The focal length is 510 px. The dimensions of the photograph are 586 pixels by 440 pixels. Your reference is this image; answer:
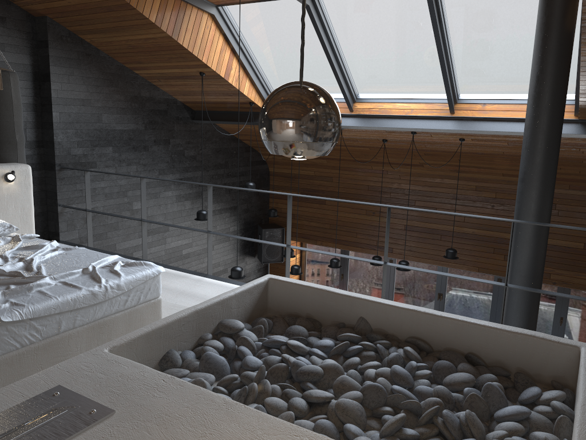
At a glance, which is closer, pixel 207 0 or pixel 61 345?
pixel 61 345

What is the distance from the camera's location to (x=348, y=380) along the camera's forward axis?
2.22 meters

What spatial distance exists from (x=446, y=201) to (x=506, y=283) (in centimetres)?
482

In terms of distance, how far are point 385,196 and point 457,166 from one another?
1.47 metres

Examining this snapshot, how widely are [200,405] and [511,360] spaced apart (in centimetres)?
157

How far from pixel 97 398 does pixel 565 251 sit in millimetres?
7477

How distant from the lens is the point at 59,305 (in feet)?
8.45

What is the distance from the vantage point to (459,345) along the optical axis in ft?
8.57

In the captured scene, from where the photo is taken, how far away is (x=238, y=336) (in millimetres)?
2697

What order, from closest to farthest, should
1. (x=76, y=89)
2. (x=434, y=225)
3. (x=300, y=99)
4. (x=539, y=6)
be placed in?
(x=300, y=99) < (x=539, y=6) < (x=76, y=89) < (x=434, y=225)

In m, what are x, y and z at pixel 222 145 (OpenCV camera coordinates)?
(-1.20, -1.26, 8.71)

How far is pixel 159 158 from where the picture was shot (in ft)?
24.6

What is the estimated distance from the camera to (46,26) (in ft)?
19.0

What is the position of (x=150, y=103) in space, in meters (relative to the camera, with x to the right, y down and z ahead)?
(-2.02, -1.64, 7.22)

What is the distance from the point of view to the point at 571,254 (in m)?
7.52

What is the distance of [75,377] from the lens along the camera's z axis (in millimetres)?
1896

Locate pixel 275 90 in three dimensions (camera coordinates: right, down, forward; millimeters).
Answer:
(-30, -217, 860)

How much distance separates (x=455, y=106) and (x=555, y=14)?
7.14 feet

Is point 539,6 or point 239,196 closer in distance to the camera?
point 539,6

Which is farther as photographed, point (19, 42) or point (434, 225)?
point (434, 225)

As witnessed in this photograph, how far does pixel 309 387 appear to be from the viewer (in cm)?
218

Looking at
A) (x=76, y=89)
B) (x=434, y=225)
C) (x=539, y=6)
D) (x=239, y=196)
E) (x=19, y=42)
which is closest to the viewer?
(x=539, y=6)

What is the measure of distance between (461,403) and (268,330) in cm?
114
